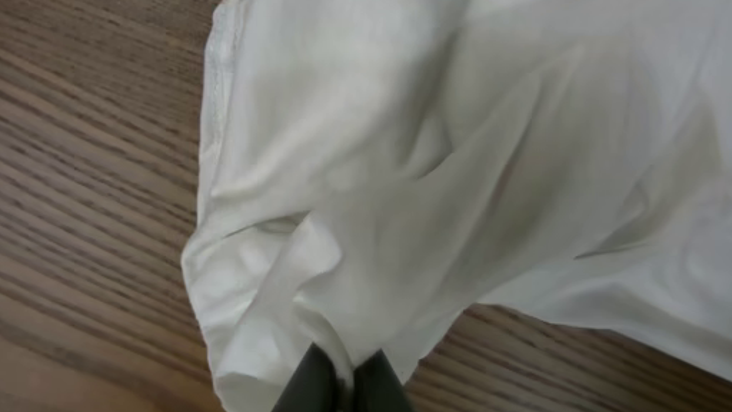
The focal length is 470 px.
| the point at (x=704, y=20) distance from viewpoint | 16 cm |
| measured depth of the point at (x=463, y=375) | 21 cm |
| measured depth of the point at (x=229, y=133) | 14 cm |
